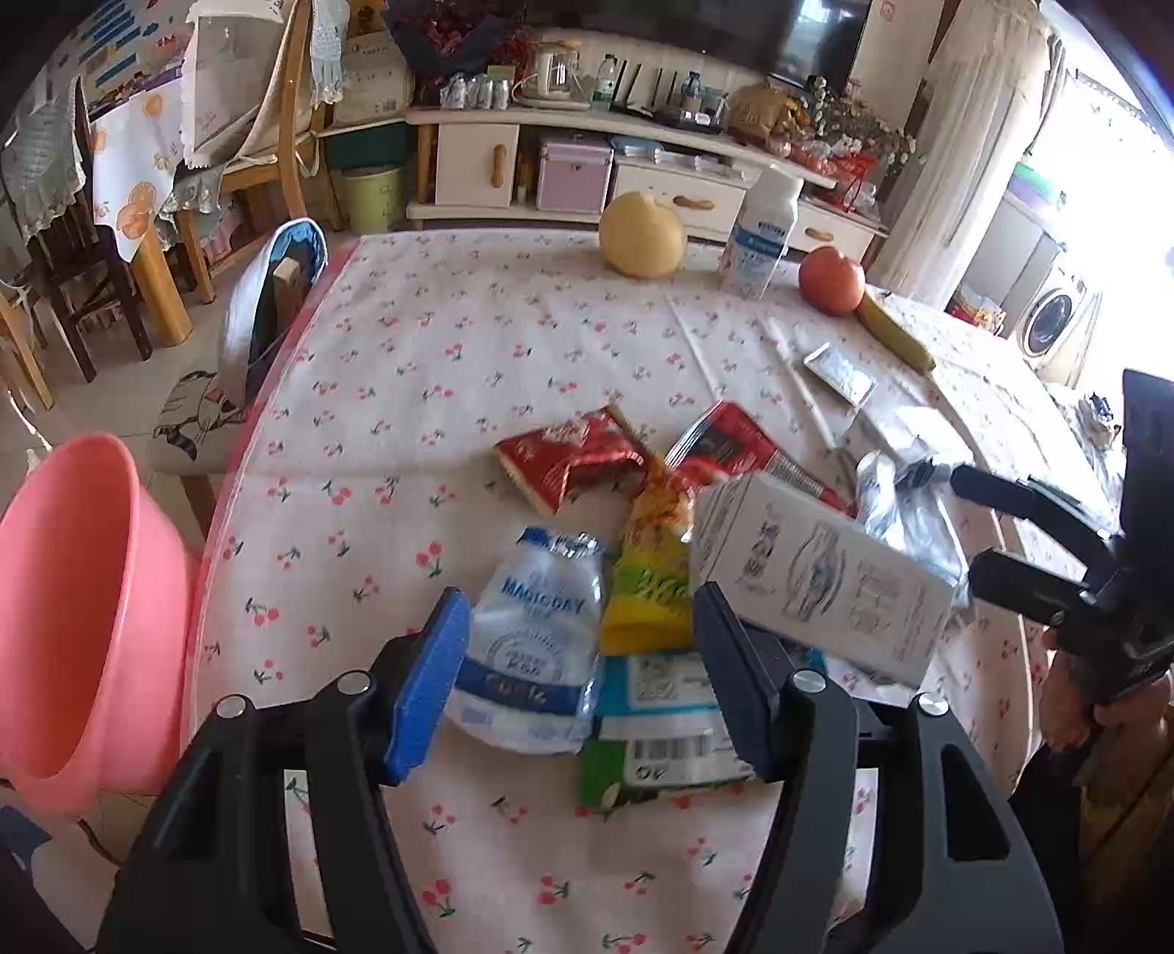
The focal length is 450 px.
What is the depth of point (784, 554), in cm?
15.7
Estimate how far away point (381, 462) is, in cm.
22.7
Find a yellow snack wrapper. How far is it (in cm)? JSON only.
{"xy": [650, 607], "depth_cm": 16.6}
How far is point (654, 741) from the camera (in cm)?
14.9
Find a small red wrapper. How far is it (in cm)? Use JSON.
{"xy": [580, 452], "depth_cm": 22.1}
